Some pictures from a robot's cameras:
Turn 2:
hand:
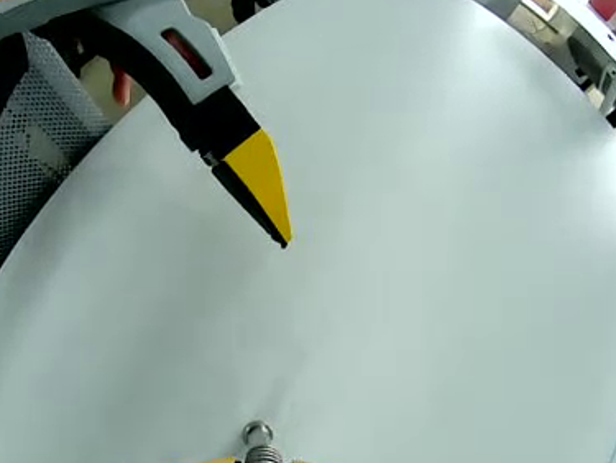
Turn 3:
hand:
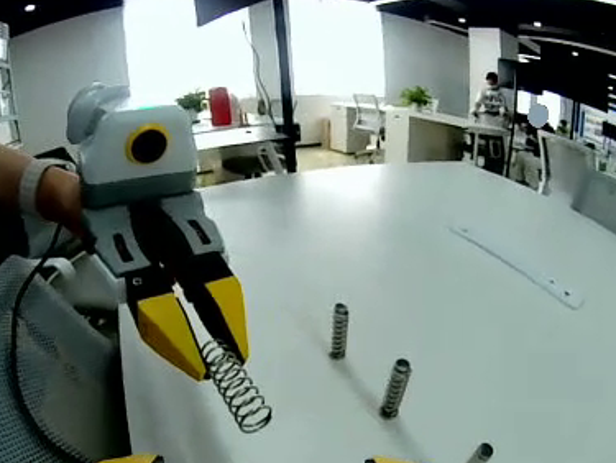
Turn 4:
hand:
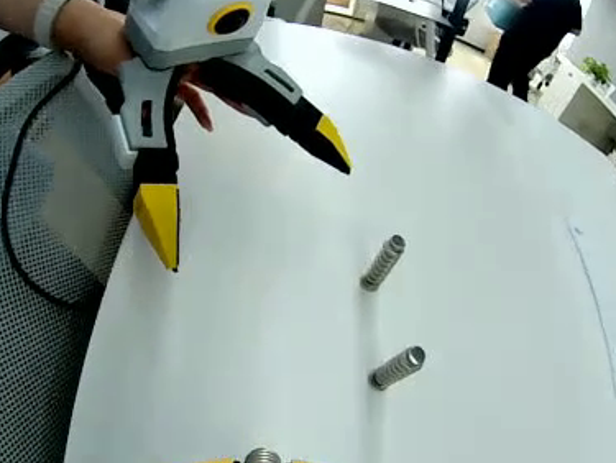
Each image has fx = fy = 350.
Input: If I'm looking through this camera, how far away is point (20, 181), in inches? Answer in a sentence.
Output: It's roughly 8 in from the lens.
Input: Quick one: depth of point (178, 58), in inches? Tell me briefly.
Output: Estimated at 7 in.
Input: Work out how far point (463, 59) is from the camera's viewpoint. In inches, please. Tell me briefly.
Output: Roughly 139 in from the viewpoint.
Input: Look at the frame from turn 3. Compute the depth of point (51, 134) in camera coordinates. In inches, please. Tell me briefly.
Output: Maybe 134 in.
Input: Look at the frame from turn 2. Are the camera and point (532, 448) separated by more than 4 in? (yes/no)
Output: yes
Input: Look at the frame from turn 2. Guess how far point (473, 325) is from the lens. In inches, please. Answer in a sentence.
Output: I'd estimate 9 in.
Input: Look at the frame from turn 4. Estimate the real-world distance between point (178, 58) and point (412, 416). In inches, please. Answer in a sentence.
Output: The distance is about 11 in.
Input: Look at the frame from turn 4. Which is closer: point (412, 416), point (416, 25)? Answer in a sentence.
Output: It's point (412, 416).
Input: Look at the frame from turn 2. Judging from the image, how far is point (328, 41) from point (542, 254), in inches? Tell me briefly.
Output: About 11 in, straight-line.
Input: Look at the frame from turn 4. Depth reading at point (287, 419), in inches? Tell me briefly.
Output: Depth: 8 in.
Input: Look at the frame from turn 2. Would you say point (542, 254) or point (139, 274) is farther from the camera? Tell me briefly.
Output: Point (542, 254), I'd say.
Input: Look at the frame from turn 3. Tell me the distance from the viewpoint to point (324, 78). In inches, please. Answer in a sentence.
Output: I'd say 188 in.
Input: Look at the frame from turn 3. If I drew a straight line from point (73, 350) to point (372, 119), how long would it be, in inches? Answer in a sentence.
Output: My estimate is 183 in.
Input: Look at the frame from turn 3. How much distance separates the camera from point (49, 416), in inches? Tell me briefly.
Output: Around 7 in.
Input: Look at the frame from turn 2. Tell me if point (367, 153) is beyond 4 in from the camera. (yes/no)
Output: yes
